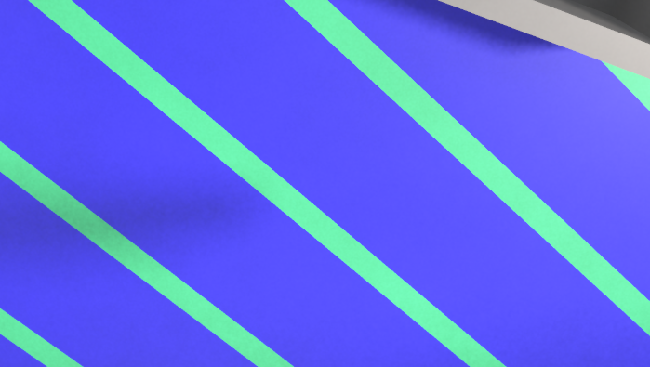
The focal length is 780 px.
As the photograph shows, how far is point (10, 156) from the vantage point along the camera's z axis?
23.3 centimetres

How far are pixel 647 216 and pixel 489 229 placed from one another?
0.047 m

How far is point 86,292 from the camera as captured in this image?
9.82 inches

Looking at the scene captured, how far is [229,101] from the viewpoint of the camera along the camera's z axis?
224 millimetres

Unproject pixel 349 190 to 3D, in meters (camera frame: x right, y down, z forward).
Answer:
(0.007, 0.002, 0.233)

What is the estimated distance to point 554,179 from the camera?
9.04 inches

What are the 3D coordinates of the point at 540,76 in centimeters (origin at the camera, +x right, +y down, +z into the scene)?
(6.1, -3.0, 21.8)

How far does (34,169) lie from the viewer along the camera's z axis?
0.768ft

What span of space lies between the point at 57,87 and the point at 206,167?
48 millimetres

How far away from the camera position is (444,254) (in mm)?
240

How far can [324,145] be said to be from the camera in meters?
0.228

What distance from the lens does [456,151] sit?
0.227 metres

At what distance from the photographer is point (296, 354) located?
256 mm

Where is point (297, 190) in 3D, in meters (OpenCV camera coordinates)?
(-0.008, 0.002, 0.234)
